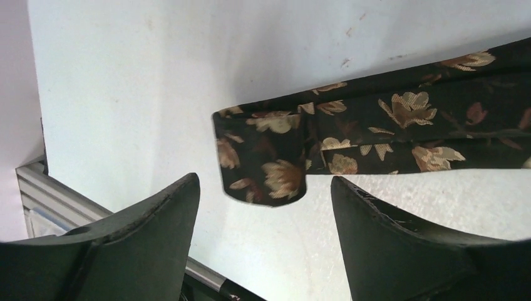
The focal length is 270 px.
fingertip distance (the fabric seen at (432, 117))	10.9 cm.
